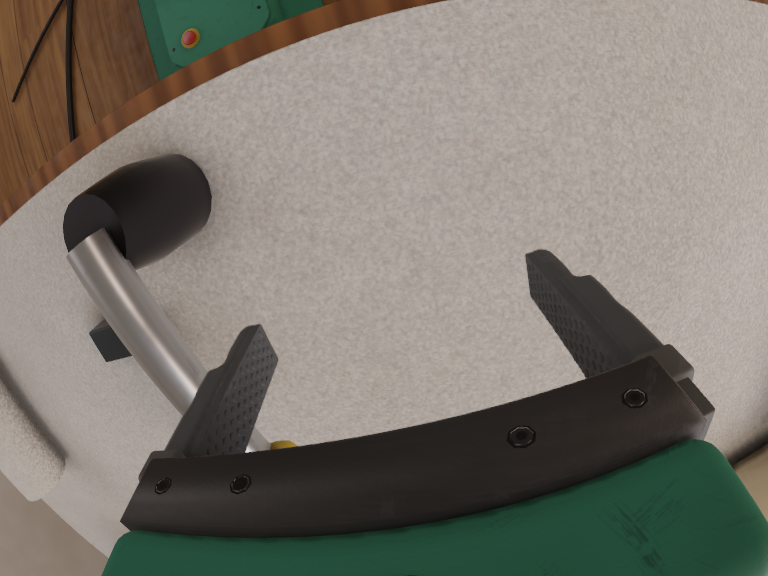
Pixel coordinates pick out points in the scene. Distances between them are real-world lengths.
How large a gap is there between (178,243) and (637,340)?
0.942ft

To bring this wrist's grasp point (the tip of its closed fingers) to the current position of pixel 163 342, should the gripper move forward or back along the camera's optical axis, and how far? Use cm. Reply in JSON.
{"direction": "forward", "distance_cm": 5.6}

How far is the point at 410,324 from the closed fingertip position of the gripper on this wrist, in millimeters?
191

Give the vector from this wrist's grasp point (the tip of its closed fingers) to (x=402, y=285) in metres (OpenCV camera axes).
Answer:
(0.012, -0.011, 0.172)

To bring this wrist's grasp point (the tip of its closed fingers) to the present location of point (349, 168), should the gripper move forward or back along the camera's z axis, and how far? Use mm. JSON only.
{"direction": "forward", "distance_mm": 130}

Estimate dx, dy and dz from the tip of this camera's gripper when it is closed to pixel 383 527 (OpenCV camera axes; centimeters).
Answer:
(-0.4, 2.6, -10.4)

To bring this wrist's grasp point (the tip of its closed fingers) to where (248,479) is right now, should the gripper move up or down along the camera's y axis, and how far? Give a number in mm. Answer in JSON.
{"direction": "down", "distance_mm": 26}

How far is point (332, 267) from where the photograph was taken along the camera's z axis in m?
0.319

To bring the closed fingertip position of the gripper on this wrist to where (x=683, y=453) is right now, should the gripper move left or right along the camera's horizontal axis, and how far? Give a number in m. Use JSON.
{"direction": "right", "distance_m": 0.039}

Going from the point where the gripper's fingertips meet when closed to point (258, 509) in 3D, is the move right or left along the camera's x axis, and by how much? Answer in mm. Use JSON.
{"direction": "left", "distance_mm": 25}

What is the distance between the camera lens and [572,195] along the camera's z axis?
28.6 cm

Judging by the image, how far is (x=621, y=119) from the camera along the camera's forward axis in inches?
10.02

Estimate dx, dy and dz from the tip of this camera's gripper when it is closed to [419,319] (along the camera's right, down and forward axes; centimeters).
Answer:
(2.8, 1.9, 18.6)

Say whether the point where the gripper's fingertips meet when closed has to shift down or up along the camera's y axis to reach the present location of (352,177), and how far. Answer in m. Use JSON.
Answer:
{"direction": "up", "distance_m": 0.095}

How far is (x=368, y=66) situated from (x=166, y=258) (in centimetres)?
24.5

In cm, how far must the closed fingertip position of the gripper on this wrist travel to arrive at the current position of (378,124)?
17.5

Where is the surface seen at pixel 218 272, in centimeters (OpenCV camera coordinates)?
(-15.0, -1.4, 32.2)

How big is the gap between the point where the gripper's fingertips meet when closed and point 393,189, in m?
0.161

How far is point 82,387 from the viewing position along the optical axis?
0.400m

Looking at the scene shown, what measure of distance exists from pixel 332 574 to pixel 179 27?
3.140 ft
